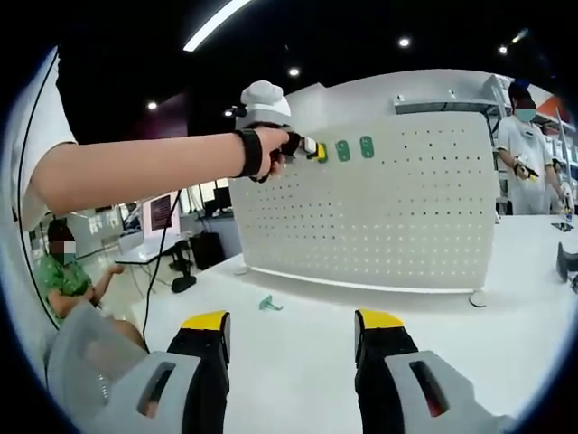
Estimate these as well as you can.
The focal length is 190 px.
farther from camera: the spot at column 397, row 75 than the loose green hook located at column 268, row 303?
Answer:
Yes
Is it the spot at column 313, row 356 or the spot at column 305, row 272 that's farther from the camera? Answer in a sentence.
Answer:
Of the spot at column 313, row 356 and the spot at column 305, row 272, the more distant from the viewpoint is the spot at column 305, row 272.
Checking: how far is the spot at column 330, row 314 from my camera right now? Answer in a sentence.
Answer:
The spot at column 330, row 314 lies at roughly 35.3cm from the camera.
